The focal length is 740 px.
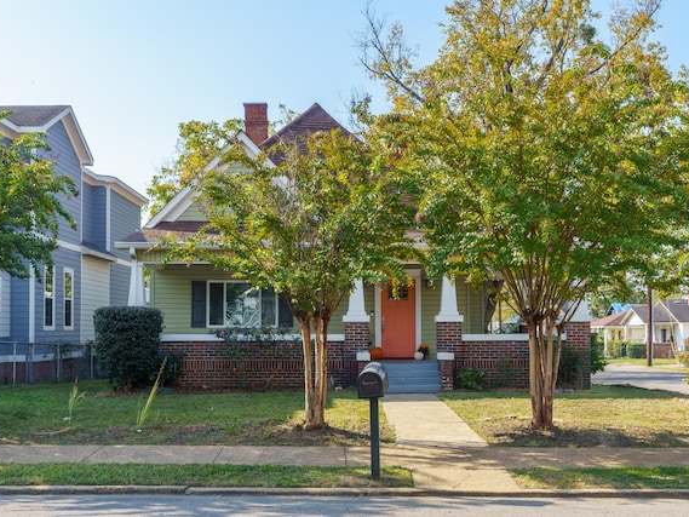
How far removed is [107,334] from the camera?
53.2 feet

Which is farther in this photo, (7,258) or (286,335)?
(286,335)

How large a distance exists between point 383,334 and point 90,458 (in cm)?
1108

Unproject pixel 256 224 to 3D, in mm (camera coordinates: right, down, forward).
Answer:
(-1177, -451, 9837)

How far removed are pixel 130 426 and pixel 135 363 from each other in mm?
5080

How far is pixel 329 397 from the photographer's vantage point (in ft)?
50.1

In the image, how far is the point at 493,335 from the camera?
17474 mm

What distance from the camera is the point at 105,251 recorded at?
2553 centimetres

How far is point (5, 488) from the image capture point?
764 centimetres

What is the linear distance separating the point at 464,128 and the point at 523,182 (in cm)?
118

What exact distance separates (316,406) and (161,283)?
32.3 ft

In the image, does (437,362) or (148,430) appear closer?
(148,430)

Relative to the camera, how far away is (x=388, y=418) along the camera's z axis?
12464mm

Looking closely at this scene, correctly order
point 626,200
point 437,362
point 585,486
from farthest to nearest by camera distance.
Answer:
1. point 437,362
2. point 626,200
3. point 585,486

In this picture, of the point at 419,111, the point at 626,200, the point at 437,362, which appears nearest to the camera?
the point at 626,200

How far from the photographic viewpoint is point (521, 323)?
20.8m

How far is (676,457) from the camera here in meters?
9.36

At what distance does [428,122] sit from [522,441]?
15.3 ft

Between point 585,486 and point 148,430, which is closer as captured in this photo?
point 585,486

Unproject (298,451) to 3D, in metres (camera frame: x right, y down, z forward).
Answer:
(-0.60, 2.49, 9.57)

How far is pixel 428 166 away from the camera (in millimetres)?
10437

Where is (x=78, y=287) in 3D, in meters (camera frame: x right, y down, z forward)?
(-8.59, 0.94, 23.86)

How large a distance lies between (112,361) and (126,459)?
7.52 metres
